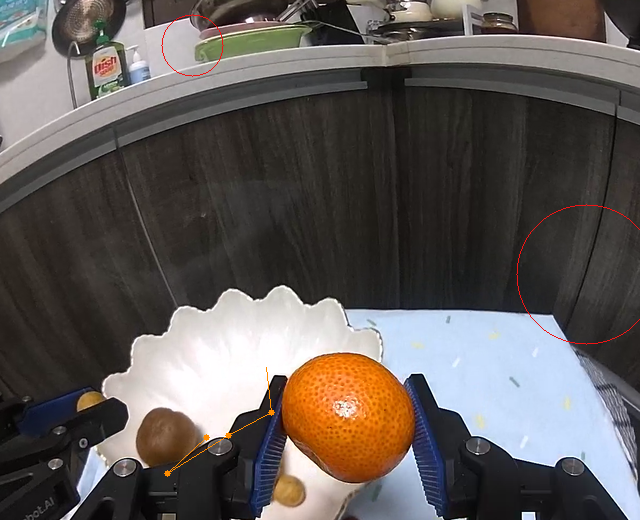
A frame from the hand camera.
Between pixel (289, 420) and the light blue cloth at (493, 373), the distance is 29.0 cm.
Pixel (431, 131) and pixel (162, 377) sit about 50.3 cm from each other.
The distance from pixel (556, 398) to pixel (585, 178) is 24.2 cm.
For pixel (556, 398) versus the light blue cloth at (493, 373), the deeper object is the light blue cloth at (493, 373).
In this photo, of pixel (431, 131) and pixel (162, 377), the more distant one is pixel (431, 131).
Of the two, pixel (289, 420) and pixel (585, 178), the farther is pixel (585, 178).
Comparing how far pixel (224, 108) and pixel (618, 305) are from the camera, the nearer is pixel (618, 305).
